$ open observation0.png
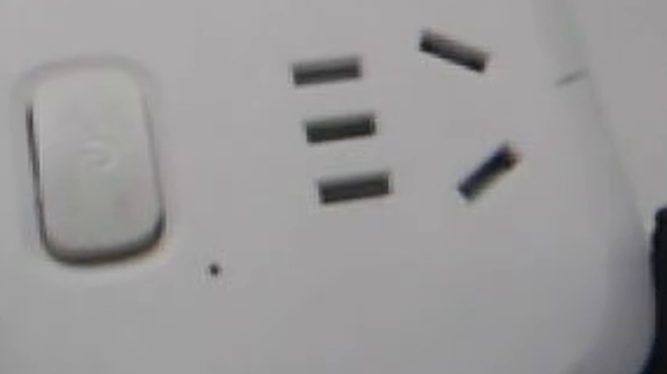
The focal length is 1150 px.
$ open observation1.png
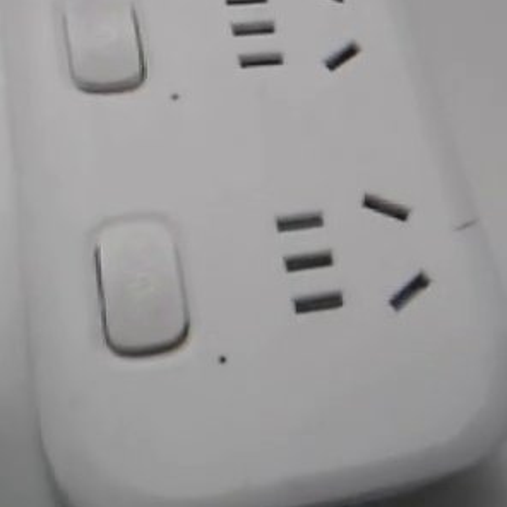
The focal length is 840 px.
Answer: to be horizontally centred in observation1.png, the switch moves right.
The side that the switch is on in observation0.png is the left.
